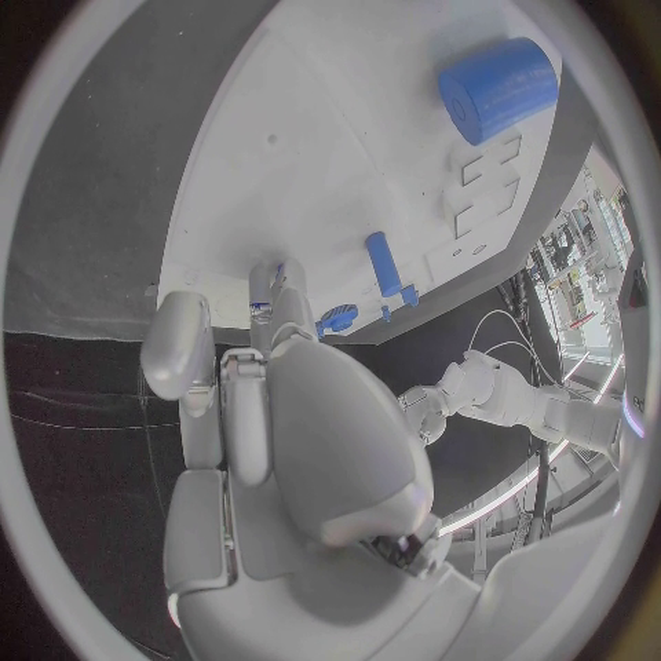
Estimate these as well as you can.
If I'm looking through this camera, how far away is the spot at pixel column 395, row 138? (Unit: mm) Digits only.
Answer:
77
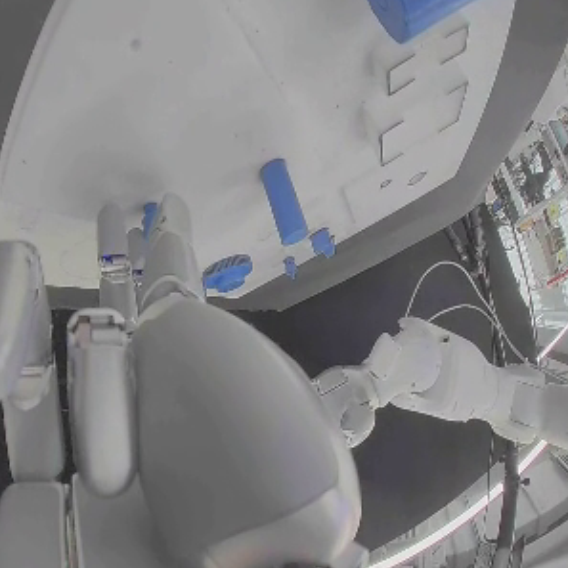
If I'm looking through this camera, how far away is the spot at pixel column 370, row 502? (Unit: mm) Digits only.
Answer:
934
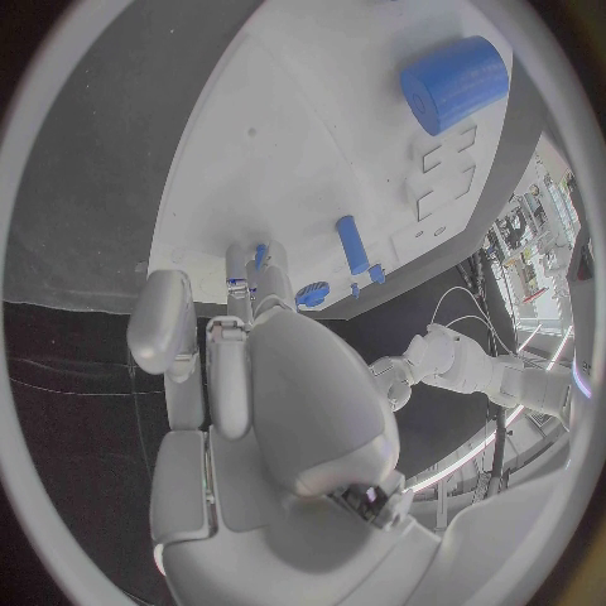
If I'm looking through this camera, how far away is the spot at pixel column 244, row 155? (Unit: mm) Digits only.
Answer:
70
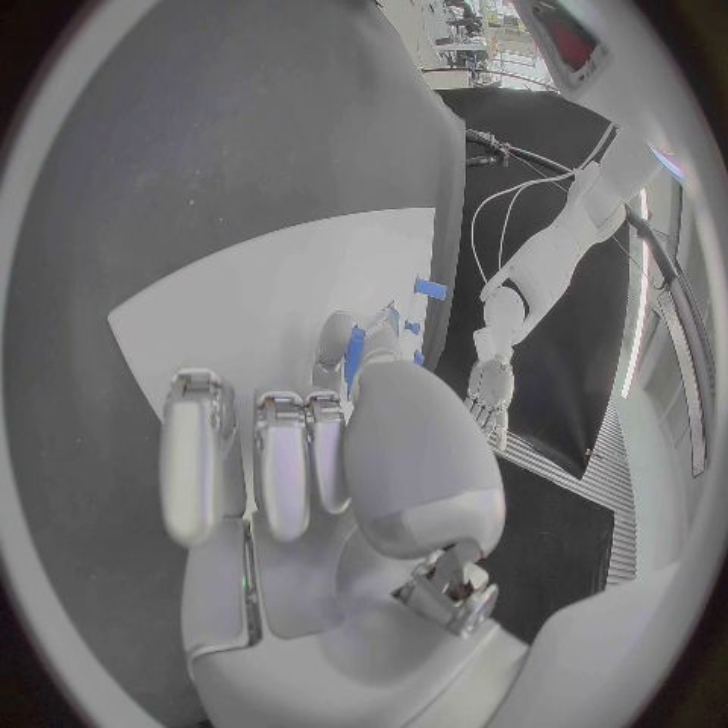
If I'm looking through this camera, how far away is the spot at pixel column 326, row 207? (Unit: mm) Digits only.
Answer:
129
